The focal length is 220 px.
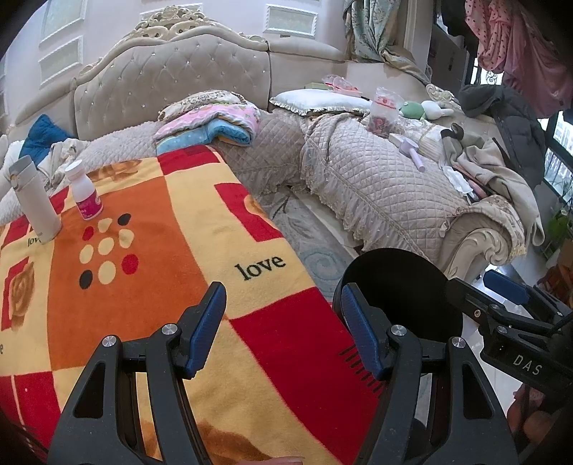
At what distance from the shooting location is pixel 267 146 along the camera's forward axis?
40.68 inches

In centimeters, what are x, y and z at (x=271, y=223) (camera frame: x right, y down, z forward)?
(-1.7, -1.5, 32.2)

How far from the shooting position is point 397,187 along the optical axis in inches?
27.40

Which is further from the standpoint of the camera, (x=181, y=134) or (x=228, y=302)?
(x=181, y=134)

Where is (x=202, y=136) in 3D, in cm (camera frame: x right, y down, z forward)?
(-35.0, -42.4, 84.6)

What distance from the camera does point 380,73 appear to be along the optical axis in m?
1.24

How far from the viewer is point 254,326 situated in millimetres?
198

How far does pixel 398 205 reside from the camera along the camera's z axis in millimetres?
688

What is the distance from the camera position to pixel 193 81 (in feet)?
3.55

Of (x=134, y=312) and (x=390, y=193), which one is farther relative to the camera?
(x=390, y=193)

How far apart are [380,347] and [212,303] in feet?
0.25

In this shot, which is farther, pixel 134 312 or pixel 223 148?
pixel 223 148

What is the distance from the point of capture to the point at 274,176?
1166 mm

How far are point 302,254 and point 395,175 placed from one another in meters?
0.50

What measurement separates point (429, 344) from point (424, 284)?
0.973 ft

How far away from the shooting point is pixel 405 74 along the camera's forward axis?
107.5cm

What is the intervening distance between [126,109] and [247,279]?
4.926ft

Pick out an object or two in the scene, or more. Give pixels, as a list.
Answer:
- bottle (85, 193)
